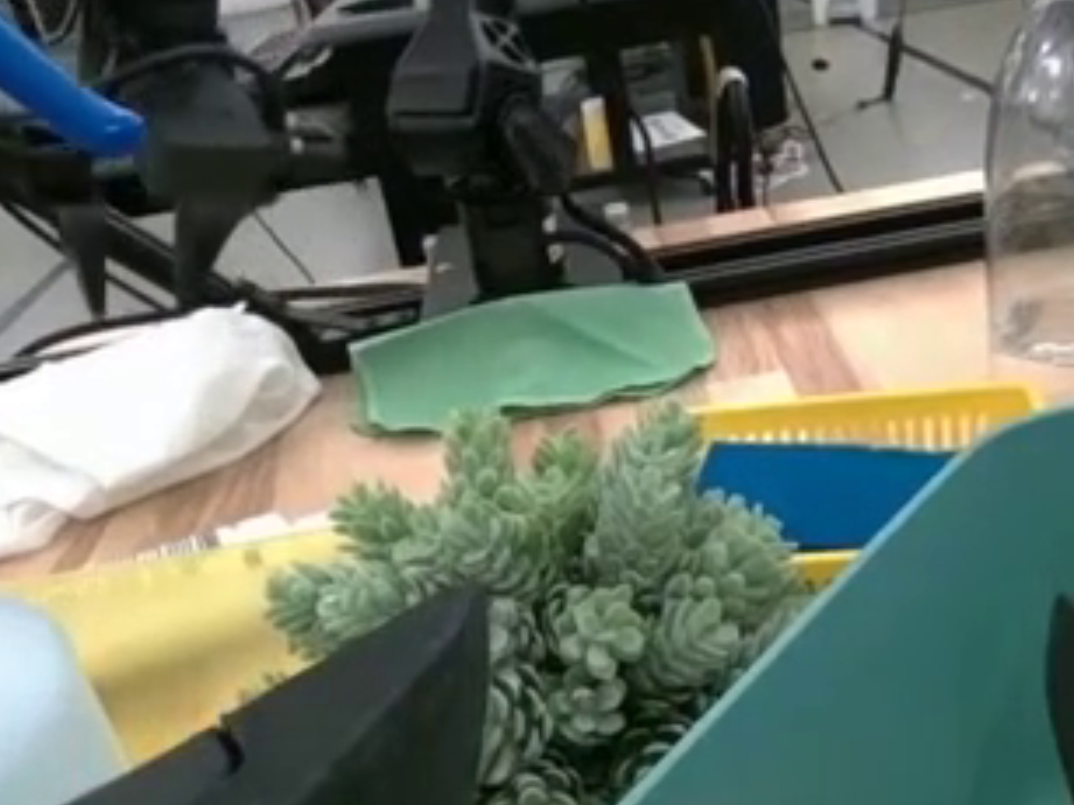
So to get the blue sponge at (830, 491) to the green cloth at (575, 348), are we moving it closer to the camera or farther from the camera?
(a) farther (b) closer
a
Judging by the photo, is the blue sponge at (830, 491) more to the left or more to the right than the green cloth at (575, 348)?
(a) right (b) left
a
Given the green cloth at (575, 348), is the small yellow bin at (918, 418) left or right of it in the image?
(a) right (b) left
a
To bring the green cloth at (575, 348) over to the blue sponge at (830, 491), does the robot need to move it down or up in the image?
(a) up (b) down
b
